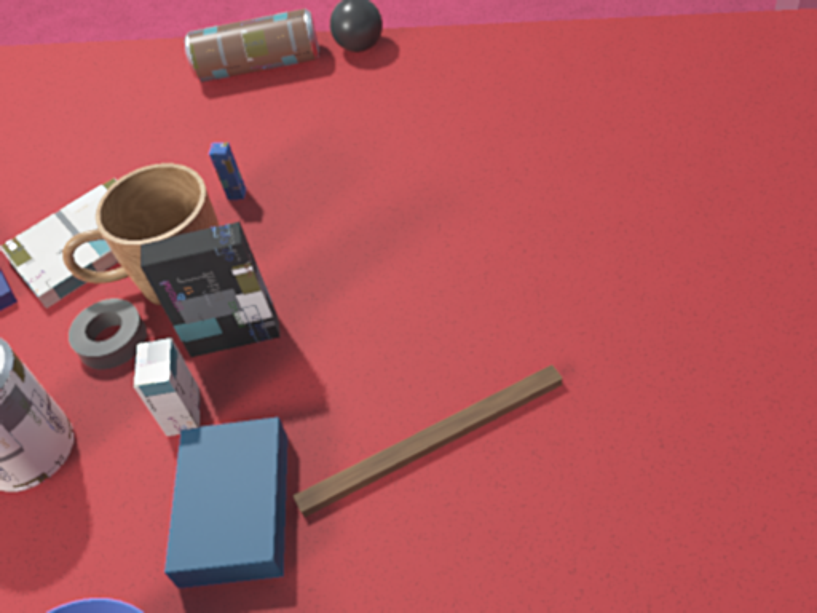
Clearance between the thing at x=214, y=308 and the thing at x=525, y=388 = 145 mm
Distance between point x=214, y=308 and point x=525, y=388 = 248 mm
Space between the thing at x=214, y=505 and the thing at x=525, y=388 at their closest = 8 mm
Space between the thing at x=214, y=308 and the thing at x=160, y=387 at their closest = 33 mm
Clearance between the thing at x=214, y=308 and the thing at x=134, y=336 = 39 mm
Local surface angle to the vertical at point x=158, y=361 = 90 deg
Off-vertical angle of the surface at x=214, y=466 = 90 deg
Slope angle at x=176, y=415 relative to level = 90 deg
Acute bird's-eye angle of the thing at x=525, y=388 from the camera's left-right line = 26 deg
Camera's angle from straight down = 39 deg
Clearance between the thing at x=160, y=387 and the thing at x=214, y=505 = 15 mm
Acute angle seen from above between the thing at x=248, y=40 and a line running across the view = 7 deg
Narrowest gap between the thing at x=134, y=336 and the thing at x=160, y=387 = 56 mm
